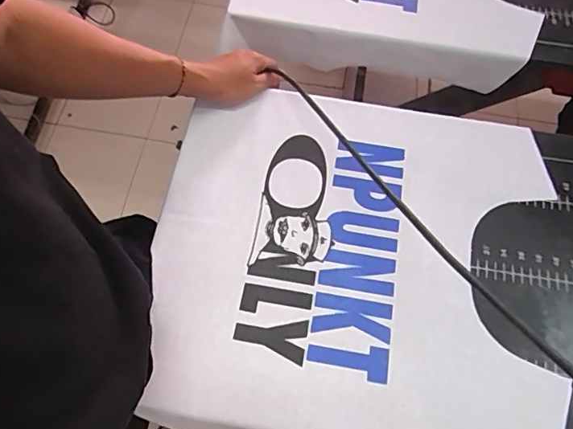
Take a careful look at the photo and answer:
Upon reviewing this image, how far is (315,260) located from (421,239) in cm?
12.6

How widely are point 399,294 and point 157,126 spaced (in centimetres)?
129.7

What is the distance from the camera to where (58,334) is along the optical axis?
1.032ft

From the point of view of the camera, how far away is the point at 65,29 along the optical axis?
43.6cm

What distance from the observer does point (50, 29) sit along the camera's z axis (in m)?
0.419

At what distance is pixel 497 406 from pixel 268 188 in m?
0.332

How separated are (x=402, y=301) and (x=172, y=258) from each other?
26.1 centimetres

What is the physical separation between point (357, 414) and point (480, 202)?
282mm

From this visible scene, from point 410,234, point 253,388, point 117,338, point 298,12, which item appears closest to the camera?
point 117,338

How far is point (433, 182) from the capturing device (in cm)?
59.2

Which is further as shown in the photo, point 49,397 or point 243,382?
point 243,382

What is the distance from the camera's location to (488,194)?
1.909 ft

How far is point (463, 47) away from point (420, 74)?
0.077 m

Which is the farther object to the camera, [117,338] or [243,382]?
[243,382]

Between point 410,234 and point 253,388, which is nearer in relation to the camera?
point 253,388

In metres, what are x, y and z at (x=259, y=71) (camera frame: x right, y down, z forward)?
(-0.036, -0.193, 0.635)

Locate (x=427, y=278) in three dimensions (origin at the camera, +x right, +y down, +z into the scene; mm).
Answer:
(158, 70, 543)

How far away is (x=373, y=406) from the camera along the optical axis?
1.627 feet

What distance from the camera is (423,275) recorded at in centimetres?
54.4

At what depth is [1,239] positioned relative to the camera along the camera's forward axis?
0.257 m

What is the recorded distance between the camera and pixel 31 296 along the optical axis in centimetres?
29.0

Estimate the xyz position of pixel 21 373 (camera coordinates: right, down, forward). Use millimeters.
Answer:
(-153, 91, 289)

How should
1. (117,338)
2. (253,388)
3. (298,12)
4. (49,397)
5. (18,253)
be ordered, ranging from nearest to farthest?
(18,253) < (49,397) < (117,338) < (253,388) < (298,12)
